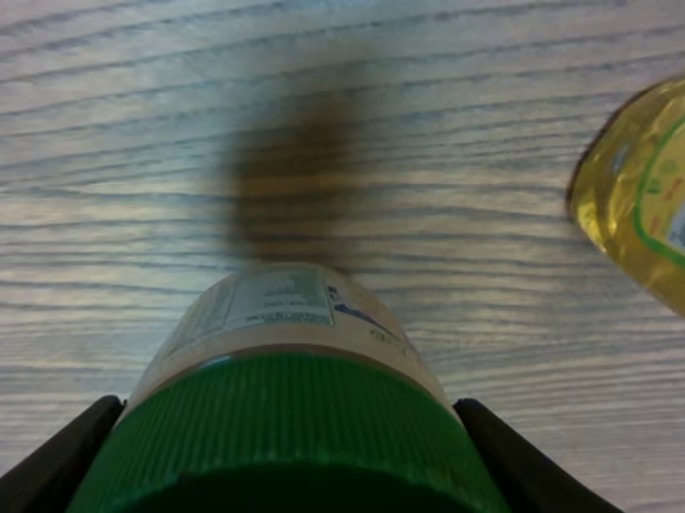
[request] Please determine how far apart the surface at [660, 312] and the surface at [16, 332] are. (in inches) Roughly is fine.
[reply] 10
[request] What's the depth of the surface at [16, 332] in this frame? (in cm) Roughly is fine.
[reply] 17
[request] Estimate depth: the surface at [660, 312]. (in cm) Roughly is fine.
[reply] 18
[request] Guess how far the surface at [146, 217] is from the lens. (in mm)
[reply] 153
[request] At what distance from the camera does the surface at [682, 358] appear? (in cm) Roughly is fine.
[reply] 19
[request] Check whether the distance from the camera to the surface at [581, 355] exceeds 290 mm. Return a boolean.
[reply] False
